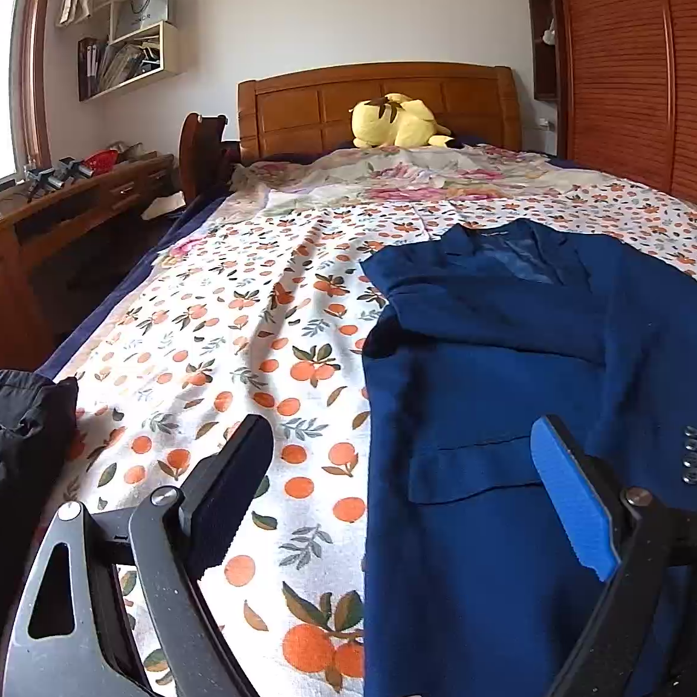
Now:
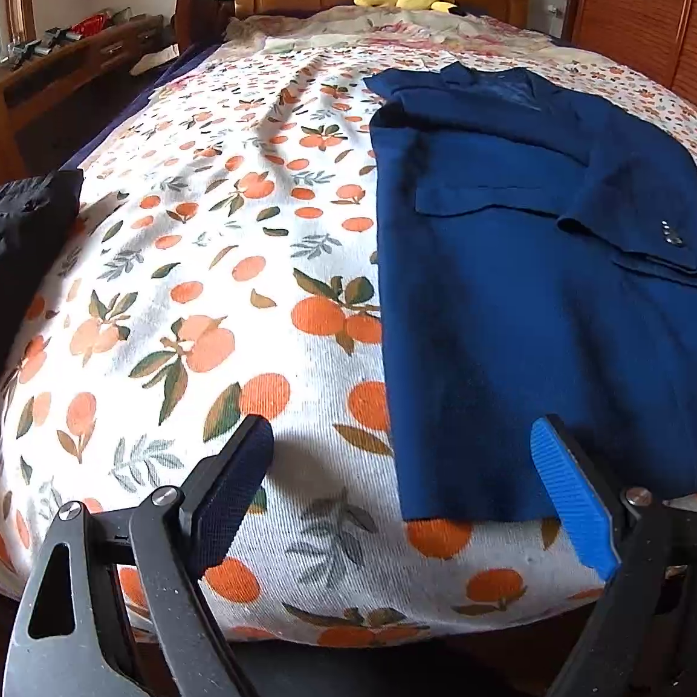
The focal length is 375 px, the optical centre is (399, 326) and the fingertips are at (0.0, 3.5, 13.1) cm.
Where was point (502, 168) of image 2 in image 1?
[505, 402]
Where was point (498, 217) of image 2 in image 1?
[496, 500]
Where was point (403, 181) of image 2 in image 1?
[396, 451]
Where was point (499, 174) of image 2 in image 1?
[501, 415]
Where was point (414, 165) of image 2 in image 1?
[409, 415]
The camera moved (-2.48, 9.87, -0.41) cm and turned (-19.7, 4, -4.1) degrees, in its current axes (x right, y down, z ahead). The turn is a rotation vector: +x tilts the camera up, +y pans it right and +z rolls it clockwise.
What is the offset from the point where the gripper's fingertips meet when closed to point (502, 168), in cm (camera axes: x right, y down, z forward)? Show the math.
Match in image 1: (505, 402)
Lens distortion: too large to triangulate
Depth by eye ≈ 28.5 cm
Right of the camera ≈ 8.7 cm
Down from the camera ≈ -13.2 cm
Offset = (right, down, depth) - fingertips = (8.7, -13.2, 28.5) - (0.0, 3.5, 13.1) = (8.7, -16.7, 15.4) cm
Is that point where the fingertips would close? no
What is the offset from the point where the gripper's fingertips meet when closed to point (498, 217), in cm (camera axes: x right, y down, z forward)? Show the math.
Match in image 1: (496, 500)
Lens distortion: too large to triangulate
Depth by eye ≈ 21.6 cm
Right of the camera ≈ 6.1 cm
Down from the camera ≈ -6.6 cm
Offset = (right, down, depth) - fingertips = (6.1, -6.6, 21.6) - (0.0, 3.5, 13.1) = (6.1, -10.1, 8.5) cm
Is that point where the fingertips would close? no
